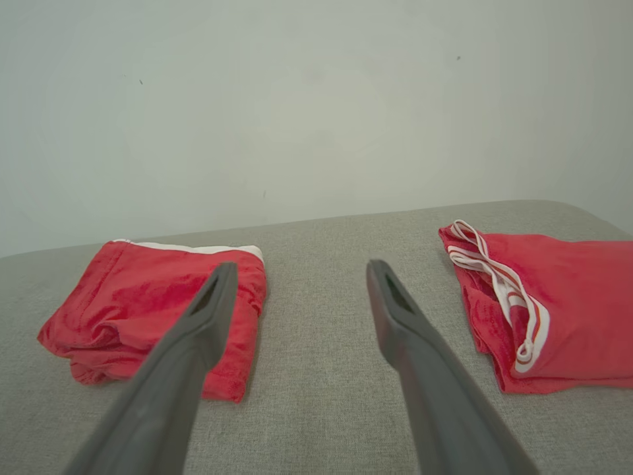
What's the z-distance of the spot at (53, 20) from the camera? 578 mm, roughly.
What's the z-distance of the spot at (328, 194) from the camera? 675 mm, roughly.
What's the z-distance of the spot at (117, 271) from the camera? 284 mm, roughly.
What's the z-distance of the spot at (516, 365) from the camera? 191 mm, roughly.
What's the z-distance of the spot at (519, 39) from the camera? 549 mm, roughly.
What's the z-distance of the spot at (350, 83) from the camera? 594 mm, roughly.
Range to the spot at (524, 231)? Maybe 395 mm.
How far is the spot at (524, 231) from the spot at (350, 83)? Around 386 mm, point to point.
